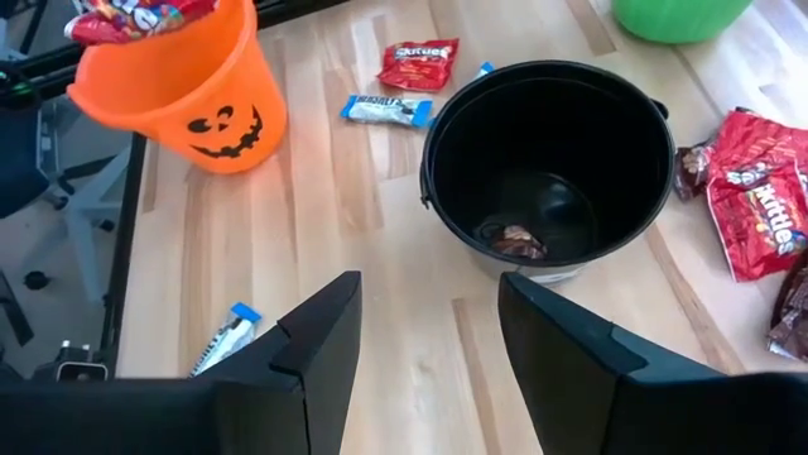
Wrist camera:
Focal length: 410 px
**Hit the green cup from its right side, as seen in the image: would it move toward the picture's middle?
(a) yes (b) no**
a

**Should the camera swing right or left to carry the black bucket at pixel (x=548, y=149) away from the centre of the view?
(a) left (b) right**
a

